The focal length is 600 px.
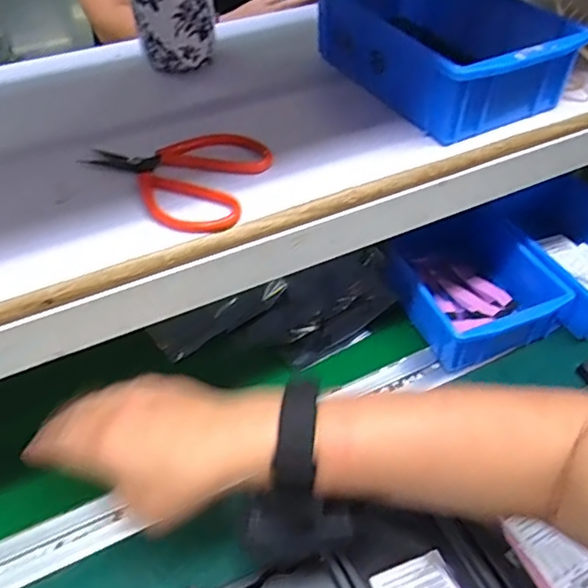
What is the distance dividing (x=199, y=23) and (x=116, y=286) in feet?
0.845

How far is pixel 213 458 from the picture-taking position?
360 mm

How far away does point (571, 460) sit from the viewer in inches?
13.35

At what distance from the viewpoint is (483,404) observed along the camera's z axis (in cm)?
35.9

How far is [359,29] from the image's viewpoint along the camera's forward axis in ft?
1.544

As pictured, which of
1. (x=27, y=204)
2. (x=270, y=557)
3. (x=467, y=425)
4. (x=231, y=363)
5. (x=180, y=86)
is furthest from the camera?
(x=231, y=363)

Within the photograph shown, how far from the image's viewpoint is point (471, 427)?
34.9cm

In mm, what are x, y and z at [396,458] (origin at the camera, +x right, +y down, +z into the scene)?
(60, 96, 353)

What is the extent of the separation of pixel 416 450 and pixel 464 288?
0.312 meters

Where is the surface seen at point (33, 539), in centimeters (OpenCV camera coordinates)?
(-20.2, 19.0, 47.7)

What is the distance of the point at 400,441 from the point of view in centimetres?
35.4

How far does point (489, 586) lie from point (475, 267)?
325 millimetres

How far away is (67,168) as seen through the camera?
1.341 ft

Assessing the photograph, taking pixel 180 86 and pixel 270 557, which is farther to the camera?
pixel 180 86

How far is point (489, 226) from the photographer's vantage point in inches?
24.55

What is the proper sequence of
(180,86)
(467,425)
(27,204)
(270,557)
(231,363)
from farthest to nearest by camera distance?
(231,363) → (180,86) → (270,557) → (27,204) → (467,425)

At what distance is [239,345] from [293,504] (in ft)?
0.800

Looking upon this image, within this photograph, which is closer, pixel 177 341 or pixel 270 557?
pixel 270 557

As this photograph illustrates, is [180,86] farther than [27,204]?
Yes

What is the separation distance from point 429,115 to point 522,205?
34.3 cm

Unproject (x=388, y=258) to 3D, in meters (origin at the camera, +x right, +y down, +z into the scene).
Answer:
(0.096, -0.036, 0.608)

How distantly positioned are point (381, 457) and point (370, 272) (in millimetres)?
295

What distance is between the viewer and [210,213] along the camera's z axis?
1.231 feet
